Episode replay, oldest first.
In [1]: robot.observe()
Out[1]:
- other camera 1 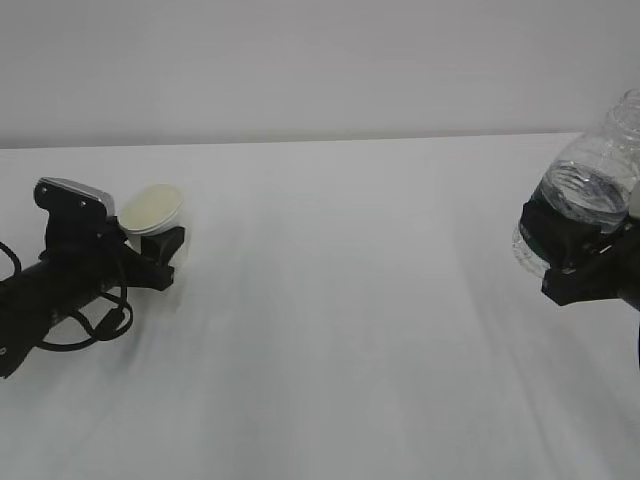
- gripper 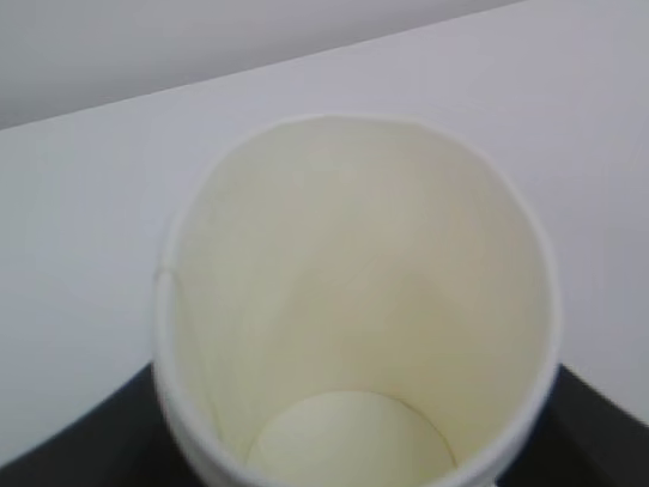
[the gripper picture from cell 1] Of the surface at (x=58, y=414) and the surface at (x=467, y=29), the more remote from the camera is the surface at (x=467, y=29).
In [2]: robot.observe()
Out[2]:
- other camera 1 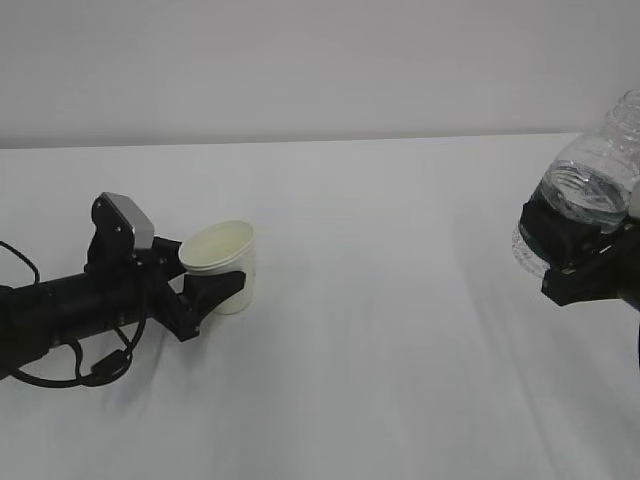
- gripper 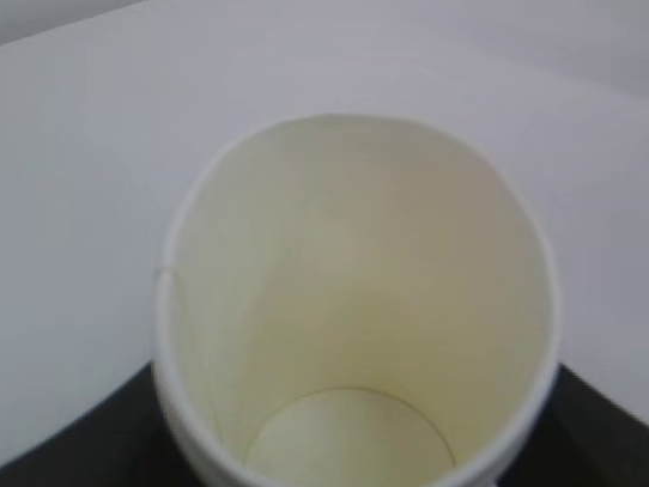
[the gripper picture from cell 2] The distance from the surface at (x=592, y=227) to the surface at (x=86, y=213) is 0.183 m.
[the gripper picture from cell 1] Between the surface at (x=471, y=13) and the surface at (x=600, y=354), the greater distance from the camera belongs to the surface at (x=471, y=13).
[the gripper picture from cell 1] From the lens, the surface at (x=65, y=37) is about 0.307 m away.
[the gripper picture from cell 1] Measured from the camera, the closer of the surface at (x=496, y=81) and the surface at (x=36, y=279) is the surface at (x=36, y=279).
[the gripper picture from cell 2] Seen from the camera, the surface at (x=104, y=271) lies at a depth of 0.195 m.
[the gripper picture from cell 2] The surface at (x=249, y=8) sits 0.377 m from the camera.
